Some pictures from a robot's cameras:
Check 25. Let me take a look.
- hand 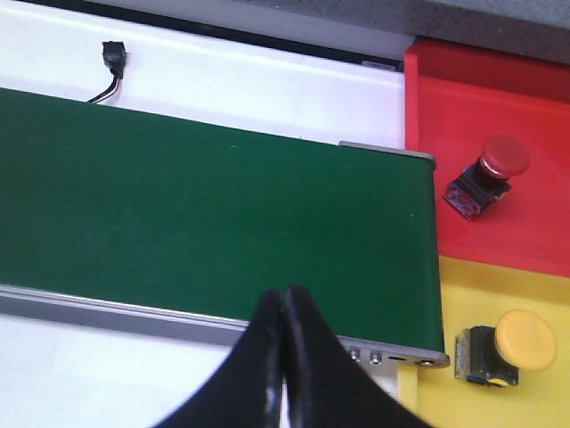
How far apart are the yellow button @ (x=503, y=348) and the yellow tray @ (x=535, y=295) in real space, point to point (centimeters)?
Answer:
roughly 11.7 centimeters
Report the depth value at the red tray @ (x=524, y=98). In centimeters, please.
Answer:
roughly 49.2 centimeters
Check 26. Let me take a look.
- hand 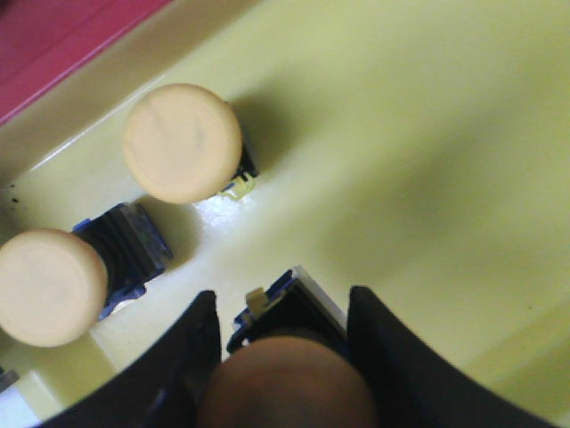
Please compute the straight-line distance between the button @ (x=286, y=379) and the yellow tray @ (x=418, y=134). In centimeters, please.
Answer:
roughly 15.8 centimeters
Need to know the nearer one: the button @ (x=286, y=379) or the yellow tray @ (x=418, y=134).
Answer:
the button
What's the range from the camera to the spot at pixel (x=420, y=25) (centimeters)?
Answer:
roughly 21.1 centimeters
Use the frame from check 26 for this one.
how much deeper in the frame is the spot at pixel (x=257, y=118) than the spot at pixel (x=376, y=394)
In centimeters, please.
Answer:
roughly 12.7 centimeters
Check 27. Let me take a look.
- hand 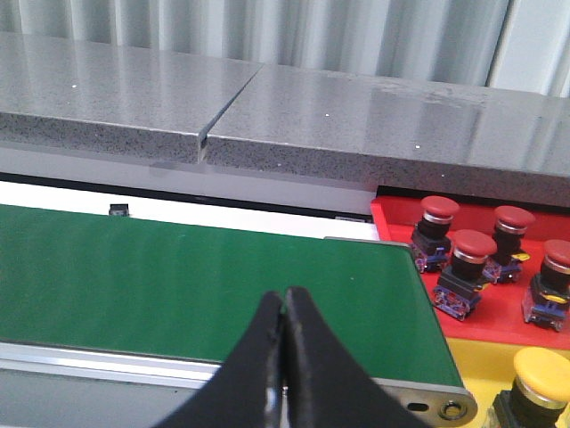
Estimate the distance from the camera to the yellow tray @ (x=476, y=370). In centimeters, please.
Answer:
roughly 34.0 centimeters
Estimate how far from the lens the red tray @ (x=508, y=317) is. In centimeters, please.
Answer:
roughly 41.1 centimeters
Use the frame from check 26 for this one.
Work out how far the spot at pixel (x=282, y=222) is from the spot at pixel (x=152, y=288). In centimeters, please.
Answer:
roughly 7.3 centimeters
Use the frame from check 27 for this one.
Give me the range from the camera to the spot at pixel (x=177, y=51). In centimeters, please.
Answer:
roughly 111.0 centimeters
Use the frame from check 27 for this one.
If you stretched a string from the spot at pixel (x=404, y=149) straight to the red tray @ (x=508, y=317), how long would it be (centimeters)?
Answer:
roughly 22.1 centimeters
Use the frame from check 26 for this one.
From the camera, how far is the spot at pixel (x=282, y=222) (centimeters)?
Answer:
roughly 21.8 centimeters
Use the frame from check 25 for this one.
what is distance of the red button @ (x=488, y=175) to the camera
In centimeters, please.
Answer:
roughly 35.7 centimeters
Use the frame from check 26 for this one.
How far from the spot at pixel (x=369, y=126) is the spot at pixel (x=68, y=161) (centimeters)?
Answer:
roughly 14.9 centimeters
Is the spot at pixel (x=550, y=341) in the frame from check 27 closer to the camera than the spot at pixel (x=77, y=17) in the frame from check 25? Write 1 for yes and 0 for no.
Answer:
1
